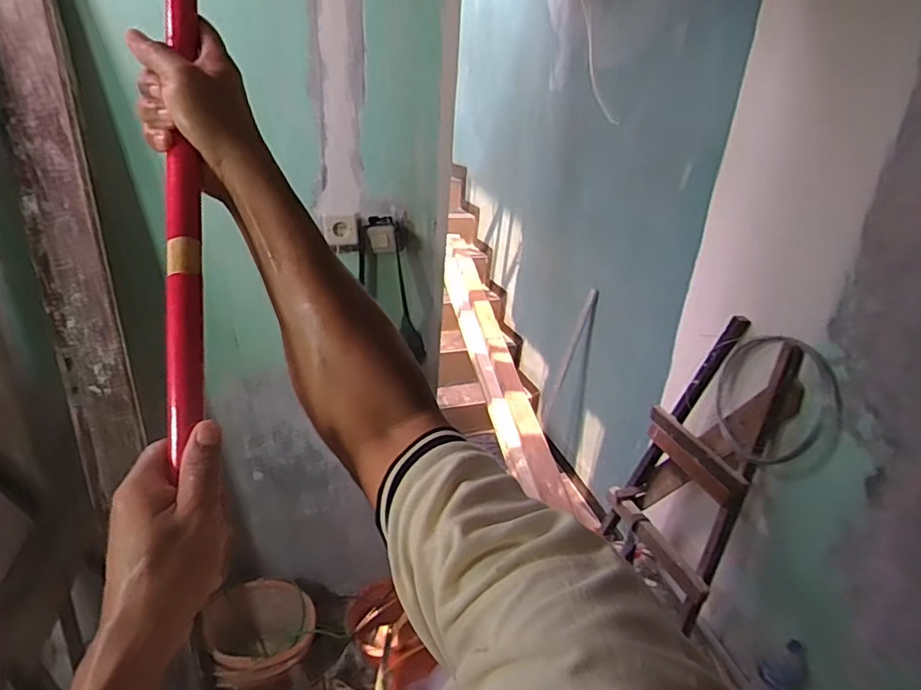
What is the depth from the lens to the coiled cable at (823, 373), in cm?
155.8
